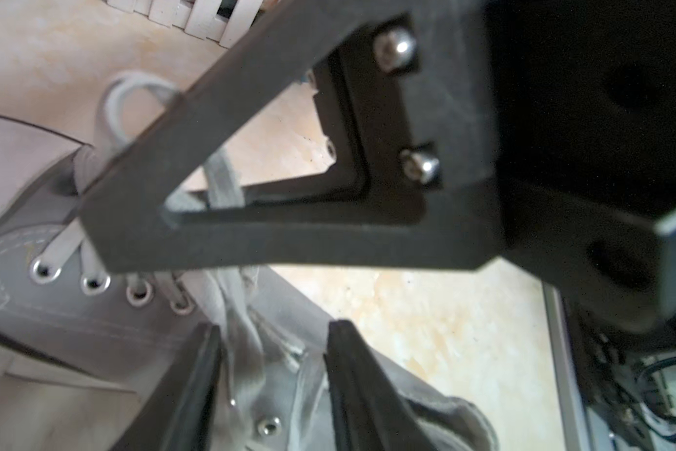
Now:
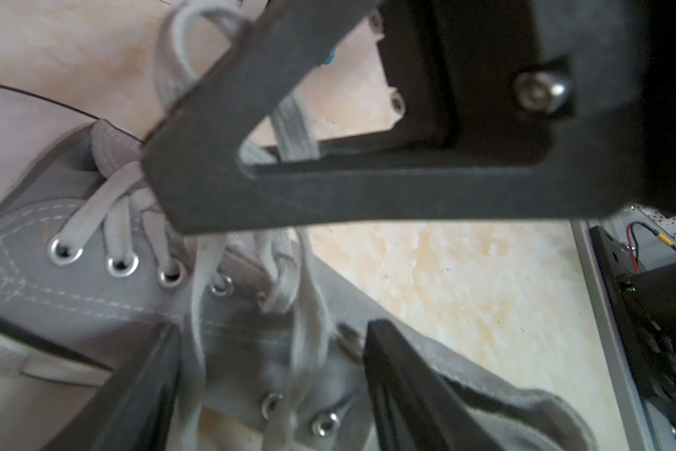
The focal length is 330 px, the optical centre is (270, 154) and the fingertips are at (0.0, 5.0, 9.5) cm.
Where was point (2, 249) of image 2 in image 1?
out of view
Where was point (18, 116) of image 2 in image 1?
[9, 146]
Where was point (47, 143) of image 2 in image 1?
[33, 172]
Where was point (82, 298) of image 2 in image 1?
[57, 312]
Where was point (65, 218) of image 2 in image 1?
[47, 242]
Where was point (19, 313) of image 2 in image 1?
[4, 324]
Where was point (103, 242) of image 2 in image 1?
[79, 263]
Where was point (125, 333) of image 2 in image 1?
[95, 343]
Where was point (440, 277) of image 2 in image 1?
[401, 289]
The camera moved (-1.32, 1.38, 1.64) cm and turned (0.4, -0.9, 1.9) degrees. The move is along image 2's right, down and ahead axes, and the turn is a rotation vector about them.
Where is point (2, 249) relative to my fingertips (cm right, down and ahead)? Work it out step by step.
Same point in image 1: out of view, so can't triangulate
Depth: about 9.1 cm
Right of the camera: about -7.5 cm
Down from the camera: about 2.5 cm
From the fingertips = (right, down, depth) - fingertips = (-7.5, 2.5, 9.1) - (0.0, 5.0, 9.5) = (-7.5, -2.5, -0.4) cm
Is that point where the fingertips would close? no
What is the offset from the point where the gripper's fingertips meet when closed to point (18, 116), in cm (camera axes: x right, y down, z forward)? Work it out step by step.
Same point in image 1: (9, 146)
Lens distortion: small
Without the rotation = (9, 146) rotated by (-0.4, 0.9, -1.9) degrees = (17, 157)
Parallax in y = 157 - 116 = 41 px
Pixels from centre = 157 - 154 = 3 px
Depth = (focal length * move down - pixels from centre * move ahead) / parallax = (330 * 1.38 - 3 * 1.64) / 41 = (455.4 - 4.92) / 41 = 450.48 / 41 = 11.0 cm
Right of the camera = (x - centre x) * depth / focal length = (18 - 270) * 11.0 / 330 = -8.4 cm
Down from the camera = (y - centre y) * depth / focal length = (116 - 154) * 11.0 / 330 = -1.3 cm
From the fingertips = (right, down, depth) - fingertips = (-8.4, -1.3, 11.0) - (0.0, 5.0, 9.5) = (-8.4, -6.3, 1.5) cm
Is that point where the fingertips would close? no
